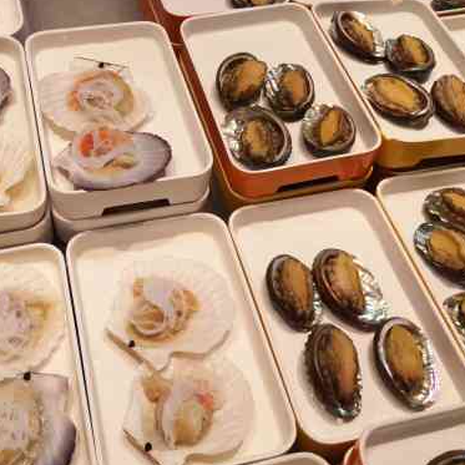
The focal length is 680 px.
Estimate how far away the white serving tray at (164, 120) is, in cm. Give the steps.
Edge pixels: (107, 23), (136, 205)
Real size ≈ 17.6 cm
Size in the image = √((136 − 107)² + (205 − 23)²) = 184 px
Depth = focal length × real size / size in the image = 680 × 17.6 / 184 = 65.0 cm
